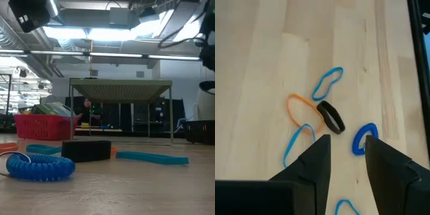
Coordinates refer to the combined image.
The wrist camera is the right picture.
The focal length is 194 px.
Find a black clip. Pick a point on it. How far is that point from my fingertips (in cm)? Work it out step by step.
Where the fingertips would meet: pixel (346, 143), depth ~ 11.0 cm
Black clip: pixel (331, 117), depth ~ 30.6 cm
Forward = object depth - fingertip depth = 30.6 - 11.0 = 19.6 cm
Right of the fingertips ~ -0.6 cm
Down from the fingertips ~ -0.6 cm
Straight-line distance = sqrt(forward**2 + right**2 + down**2) = sqrt(19.6**2 + (-0.6)**2 + (-0.6)**2) = 19.6 cm
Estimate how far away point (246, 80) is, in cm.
29.5
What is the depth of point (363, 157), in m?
0.309
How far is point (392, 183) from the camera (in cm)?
7.0
